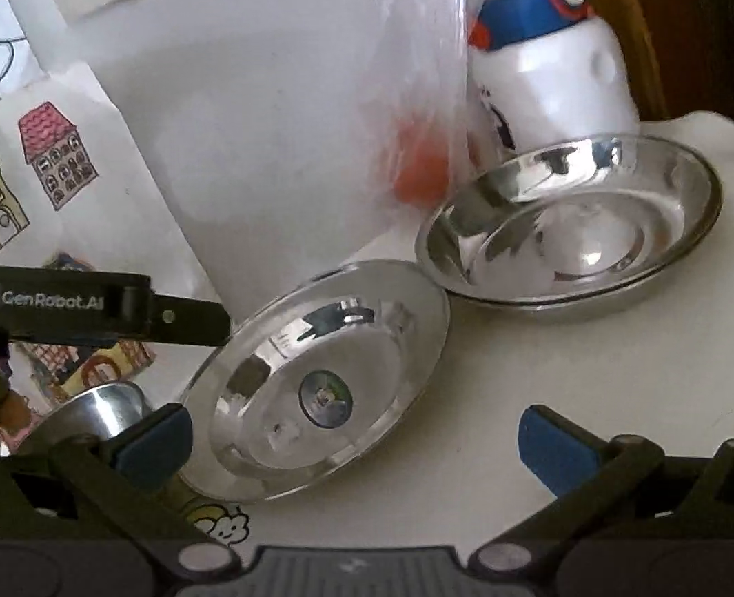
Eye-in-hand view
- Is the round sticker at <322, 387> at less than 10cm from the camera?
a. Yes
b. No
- b
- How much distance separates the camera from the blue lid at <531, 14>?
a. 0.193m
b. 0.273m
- b
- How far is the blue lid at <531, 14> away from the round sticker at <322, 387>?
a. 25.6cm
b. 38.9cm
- a
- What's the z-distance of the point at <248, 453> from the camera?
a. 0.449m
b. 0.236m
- b
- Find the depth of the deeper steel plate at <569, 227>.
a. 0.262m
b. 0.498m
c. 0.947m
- a
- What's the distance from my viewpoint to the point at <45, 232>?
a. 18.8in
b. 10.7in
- b
